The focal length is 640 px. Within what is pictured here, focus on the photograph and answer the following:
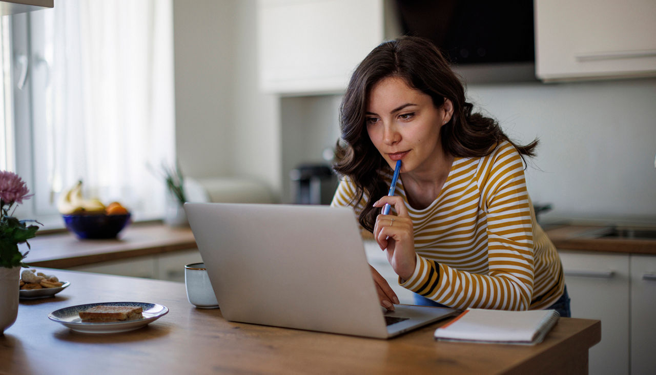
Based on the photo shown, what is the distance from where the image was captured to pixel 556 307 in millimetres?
1559

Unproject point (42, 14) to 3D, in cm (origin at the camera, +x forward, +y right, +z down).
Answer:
(264, -118, -72)

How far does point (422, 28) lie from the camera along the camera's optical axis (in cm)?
272

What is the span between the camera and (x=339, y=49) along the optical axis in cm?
286

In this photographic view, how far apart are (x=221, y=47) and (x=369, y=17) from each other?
0.94 metres

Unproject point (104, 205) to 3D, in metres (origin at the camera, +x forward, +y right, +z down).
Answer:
(2.55, -0.89, 0.07)

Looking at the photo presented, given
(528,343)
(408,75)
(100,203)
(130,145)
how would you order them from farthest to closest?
1. (130,145)
2. (100,203)
3. (408,75)
4. (528,343)

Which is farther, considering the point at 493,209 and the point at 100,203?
the point at 100,203

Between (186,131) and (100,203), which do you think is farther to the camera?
(186,131)

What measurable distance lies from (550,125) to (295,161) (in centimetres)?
131

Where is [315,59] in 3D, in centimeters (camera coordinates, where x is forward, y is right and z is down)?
(293, -6, -59)

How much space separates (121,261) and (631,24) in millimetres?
1963

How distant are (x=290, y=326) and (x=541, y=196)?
2036 mm

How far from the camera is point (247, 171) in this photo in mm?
3396

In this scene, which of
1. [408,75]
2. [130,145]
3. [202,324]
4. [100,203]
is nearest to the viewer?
[202,324]

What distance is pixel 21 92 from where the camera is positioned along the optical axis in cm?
259

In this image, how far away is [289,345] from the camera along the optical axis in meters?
0.94

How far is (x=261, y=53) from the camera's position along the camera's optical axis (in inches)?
122

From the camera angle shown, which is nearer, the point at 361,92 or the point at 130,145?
the point at 361,92

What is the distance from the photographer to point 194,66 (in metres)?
3.19

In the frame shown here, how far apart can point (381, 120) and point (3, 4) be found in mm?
778

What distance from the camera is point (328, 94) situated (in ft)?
10.8

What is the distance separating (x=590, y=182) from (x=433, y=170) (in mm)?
1512
